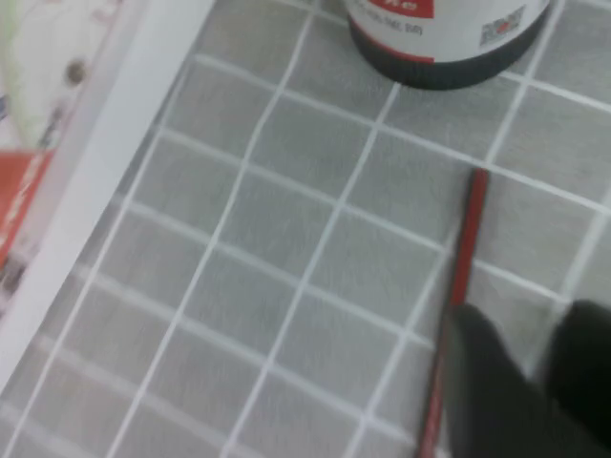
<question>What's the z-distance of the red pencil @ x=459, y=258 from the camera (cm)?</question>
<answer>That's 23.9 centimeters.</answer>
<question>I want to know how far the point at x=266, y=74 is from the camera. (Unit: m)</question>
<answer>I'd estimate 0.269 meters.</answer>
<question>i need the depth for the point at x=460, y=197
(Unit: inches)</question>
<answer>The depth is 9.6 inches.</answer>
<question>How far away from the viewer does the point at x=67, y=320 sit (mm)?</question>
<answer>I'd estimate 282 millimeters.</answer>
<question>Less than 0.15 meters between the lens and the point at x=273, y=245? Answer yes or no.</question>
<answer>No</answer>
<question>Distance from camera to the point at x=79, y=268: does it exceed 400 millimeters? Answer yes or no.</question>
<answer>No</answer>
